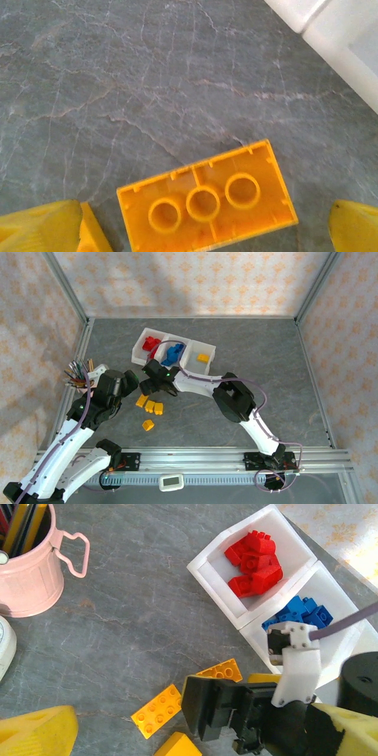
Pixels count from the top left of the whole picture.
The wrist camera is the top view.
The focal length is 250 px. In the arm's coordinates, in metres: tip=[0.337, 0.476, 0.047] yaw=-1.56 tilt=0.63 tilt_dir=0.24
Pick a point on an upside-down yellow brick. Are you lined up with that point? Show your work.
Upside-down yellow brick: pixel (205, 212)
Where the gripper would land if lowered straight down: (206, 211)
Gap right in the image ≈ 0.000 m
Gap up in the image ≈ -0.001 m
Image right, in the arm's axes = (cos(yaw), sin(yaw)) = (cos(-1.56), sin(-1.56)) = (0.011, -1.000)
Image up, in the arm's axes = (-sin(yaw), cos(yaw)) = (1.000, 0.011)
Move = gap right × image right + gap up × image up = 0.000 × (0.011, -1.000) + (-0.001) × (1.000, 0.011) = (-0.001, 0.000) m
New position = tip + move = (0.337, 0.476) + (-0.001, 0.000) = (0.336, 0.476) m
Length of the move = √((-0.001)² + 0.000²) = 0.001 m
Lined up (within 0.02 m)? 0.001 < 0.02, so yes
